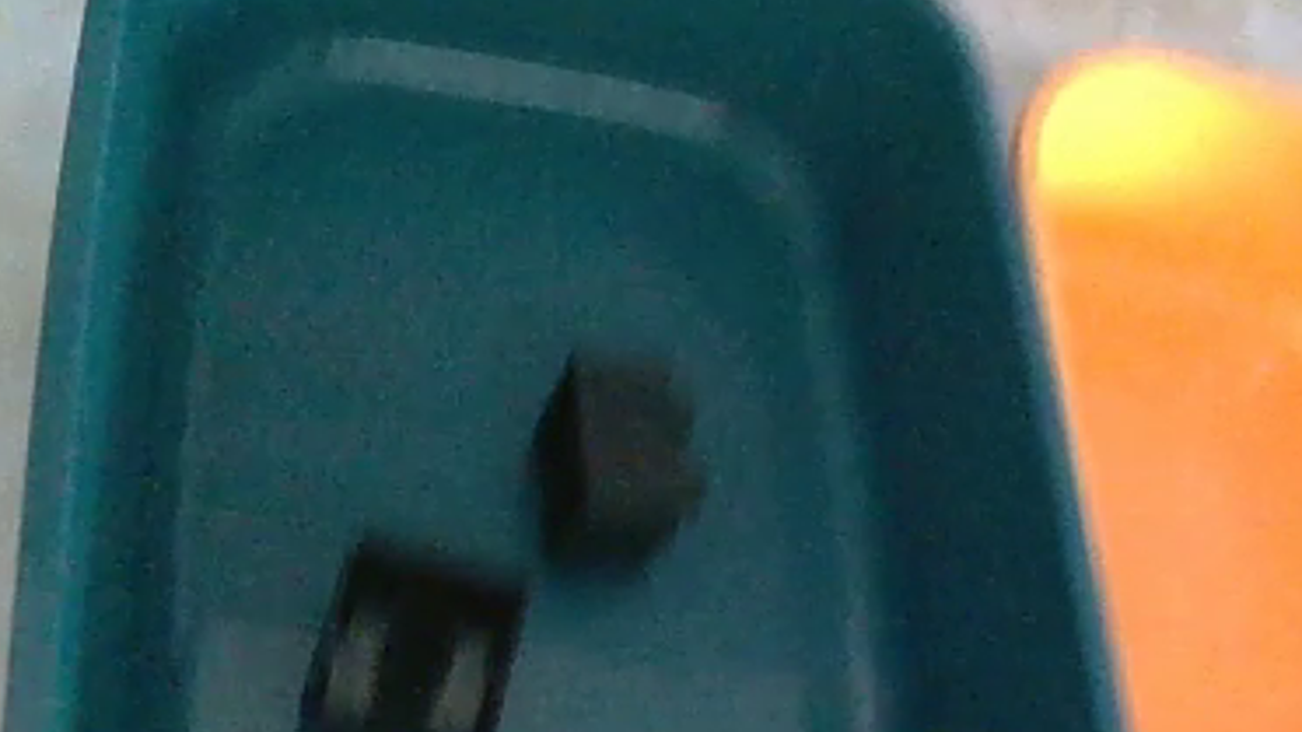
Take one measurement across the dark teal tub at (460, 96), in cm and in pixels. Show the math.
Real size ≈ 16.6 cm
Edges: (29, 485), (1044, 362)
Apparent size = √((1044 − 29)² + (485 − 362)²) = 1022 px
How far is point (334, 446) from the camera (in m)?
0.265
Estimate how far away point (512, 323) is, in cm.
29.2
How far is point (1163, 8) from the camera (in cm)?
44.5
